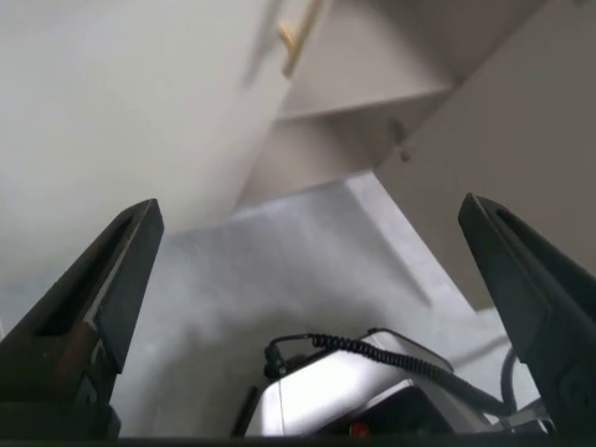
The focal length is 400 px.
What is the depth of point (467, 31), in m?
0.67
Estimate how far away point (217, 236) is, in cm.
89.4
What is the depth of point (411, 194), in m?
0.91
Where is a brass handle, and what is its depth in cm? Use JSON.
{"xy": [293, 39], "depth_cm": 32.3}
